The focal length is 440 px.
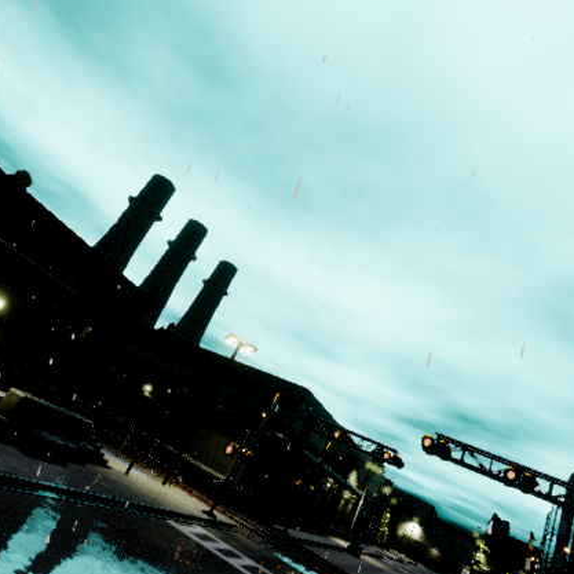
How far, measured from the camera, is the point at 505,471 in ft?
69.6

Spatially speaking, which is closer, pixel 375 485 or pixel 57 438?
pixel 57 438

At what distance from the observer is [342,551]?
45.5 m

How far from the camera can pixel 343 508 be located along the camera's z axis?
57875 mm

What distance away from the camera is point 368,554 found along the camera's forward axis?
5854 centimetres

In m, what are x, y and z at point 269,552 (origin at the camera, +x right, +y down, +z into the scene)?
(-0.92, 14.72, 24.27)

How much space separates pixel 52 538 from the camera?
36.9 ft

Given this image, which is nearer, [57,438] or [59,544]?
[59,544]

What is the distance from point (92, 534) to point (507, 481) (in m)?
18.6

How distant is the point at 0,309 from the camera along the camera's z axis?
61.0ft

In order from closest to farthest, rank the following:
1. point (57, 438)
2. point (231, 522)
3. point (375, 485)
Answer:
point (57, 438) → point (231, 522) → point (375, 485)

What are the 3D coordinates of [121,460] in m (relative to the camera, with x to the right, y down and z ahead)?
(-10.70, 11.42, 29.14)

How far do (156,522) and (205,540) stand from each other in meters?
2.67

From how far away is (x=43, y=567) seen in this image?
9472 millimetres

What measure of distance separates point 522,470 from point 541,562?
4697 centimetres

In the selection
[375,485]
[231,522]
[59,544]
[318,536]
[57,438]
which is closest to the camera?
[59,544]

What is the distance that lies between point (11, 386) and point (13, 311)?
3385 millimetres

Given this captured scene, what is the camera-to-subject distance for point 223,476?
32.6 m

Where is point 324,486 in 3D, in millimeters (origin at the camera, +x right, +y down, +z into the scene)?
(4307, 22671, 49447)

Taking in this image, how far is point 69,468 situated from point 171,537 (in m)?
5.25

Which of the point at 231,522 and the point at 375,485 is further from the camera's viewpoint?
the point at 375,485

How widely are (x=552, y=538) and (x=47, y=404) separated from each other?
59.9 meters

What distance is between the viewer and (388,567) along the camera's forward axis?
55925 mm
